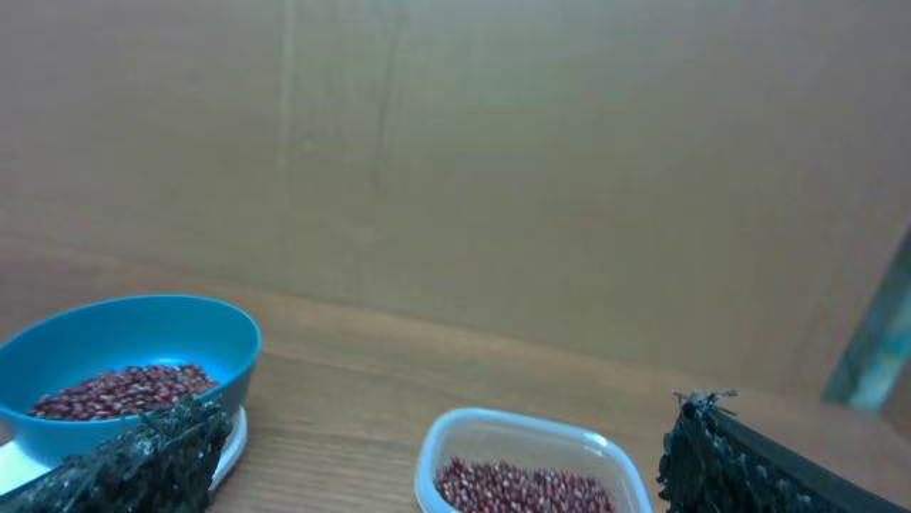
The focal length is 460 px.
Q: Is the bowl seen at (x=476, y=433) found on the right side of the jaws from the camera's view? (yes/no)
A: Yes
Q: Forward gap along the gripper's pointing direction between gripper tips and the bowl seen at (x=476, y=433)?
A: Approximately 0.208 m
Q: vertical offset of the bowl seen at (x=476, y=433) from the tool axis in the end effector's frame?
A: Down: 0.217 m
